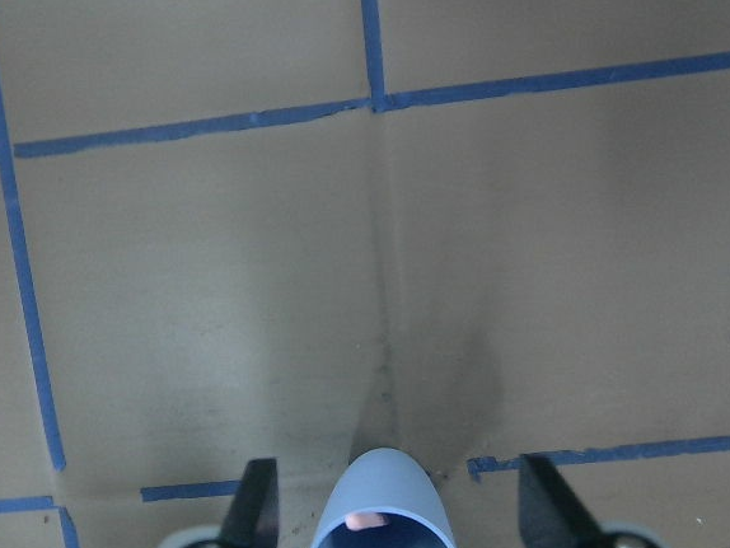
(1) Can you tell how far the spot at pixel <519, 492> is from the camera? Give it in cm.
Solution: 14.7
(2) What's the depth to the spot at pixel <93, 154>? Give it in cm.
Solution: 37.3
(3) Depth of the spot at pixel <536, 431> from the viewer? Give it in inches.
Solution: 15.1
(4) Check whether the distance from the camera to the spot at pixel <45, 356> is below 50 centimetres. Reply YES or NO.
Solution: YES
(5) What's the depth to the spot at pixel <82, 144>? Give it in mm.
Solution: 372
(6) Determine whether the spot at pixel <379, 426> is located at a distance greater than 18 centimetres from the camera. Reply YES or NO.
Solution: YES
